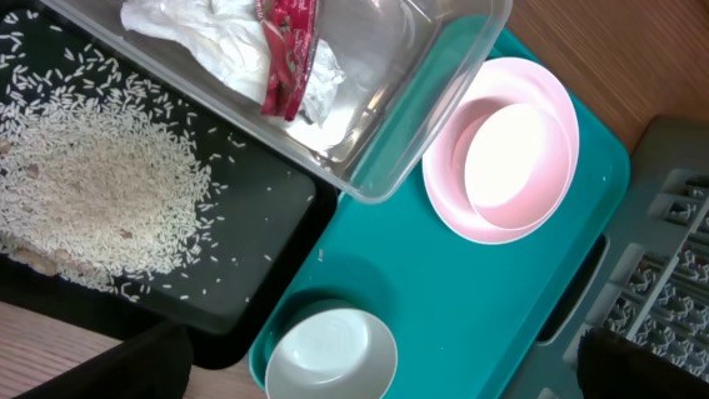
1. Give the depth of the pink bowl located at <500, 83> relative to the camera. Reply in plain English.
From the look of it, the pink bowl located at <500, 83> is 39.6 cm from the camera.
